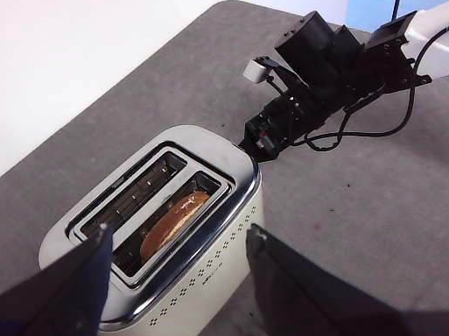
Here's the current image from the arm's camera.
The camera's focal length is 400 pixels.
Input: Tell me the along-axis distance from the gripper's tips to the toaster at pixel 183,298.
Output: 9.0 in
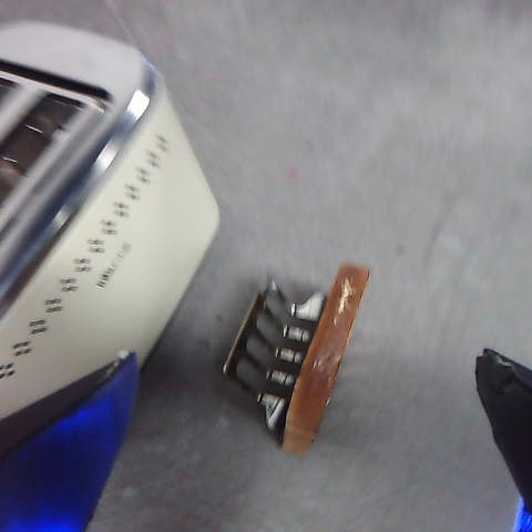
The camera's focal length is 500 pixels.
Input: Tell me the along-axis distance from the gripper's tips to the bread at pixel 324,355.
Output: 5.1 in
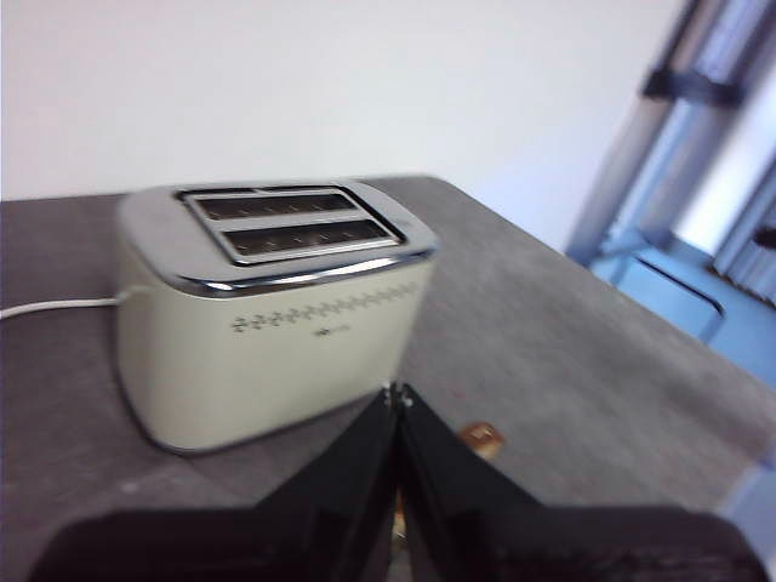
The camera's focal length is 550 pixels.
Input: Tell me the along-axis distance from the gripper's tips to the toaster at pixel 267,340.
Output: 10.1 in
